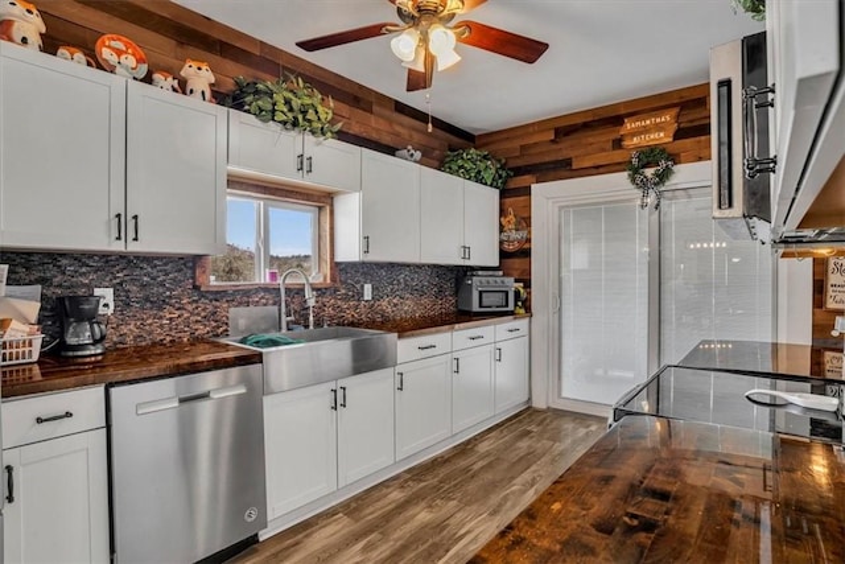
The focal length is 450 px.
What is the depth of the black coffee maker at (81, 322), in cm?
196.3
